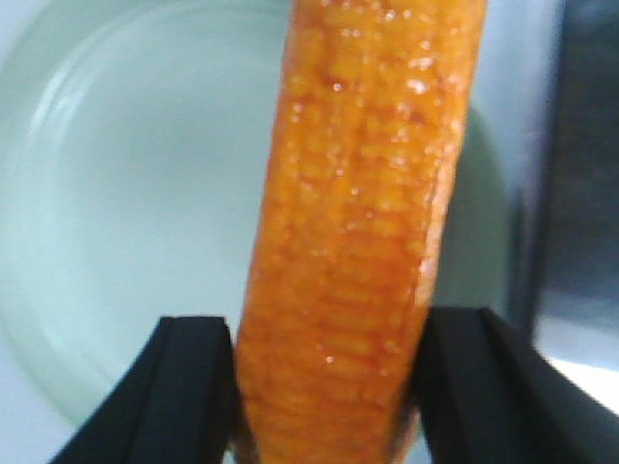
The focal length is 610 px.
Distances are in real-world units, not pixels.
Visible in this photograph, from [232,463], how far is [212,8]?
6.23 inches

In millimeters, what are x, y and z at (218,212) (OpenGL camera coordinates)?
(-35, 8, -233)

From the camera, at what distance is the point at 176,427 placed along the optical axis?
0.284 feet

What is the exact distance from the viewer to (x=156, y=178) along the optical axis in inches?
9.36

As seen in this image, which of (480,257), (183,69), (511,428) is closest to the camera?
(511,428)

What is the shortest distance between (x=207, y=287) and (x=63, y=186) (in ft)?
0.24

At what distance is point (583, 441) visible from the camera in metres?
0.08

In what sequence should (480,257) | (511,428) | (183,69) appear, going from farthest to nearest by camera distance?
1. (183,69)
2. (480,257)
3. (511,428)

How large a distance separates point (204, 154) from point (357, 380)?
0.476ft

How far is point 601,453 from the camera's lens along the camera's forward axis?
0.08 meters

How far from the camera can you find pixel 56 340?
24.1 cm

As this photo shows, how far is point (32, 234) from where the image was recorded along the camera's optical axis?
0.24 m

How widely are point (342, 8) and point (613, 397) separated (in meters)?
0.14

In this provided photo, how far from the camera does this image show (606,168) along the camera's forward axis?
0.17 meters

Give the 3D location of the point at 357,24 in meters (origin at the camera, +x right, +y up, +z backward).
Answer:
(0.008, 0.034, -0.099)

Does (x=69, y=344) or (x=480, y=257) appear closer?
(x=480, y=257)

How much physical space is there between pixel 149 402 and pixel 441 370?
0.05m

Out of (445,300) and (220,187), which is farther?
(220,187)

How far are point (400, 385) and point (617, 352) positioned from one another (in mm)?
94

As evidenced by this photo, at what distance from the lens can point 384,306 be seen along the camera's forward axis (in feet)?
0.34

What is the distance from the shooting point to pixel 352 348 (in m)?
0.11

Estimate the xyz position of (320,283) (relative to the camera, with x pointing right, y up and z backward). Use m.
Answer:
(0.002, -0.009, -0.104)
